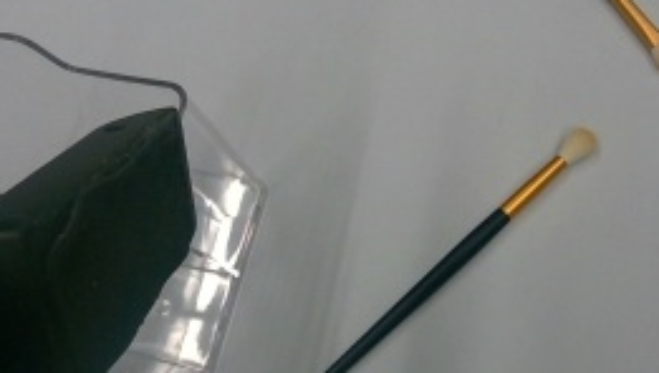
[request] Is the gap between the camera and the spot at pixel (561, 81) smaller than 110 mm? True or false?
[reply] False.
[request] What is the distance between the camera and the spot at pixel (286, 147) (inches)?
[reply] About 10.2 in.
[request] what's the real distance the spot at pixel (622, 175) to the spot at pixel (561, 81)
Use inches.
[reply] It comes to 2.0 in.
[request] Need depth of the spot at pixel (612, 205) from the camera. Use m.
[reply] It's 0.219 m away.
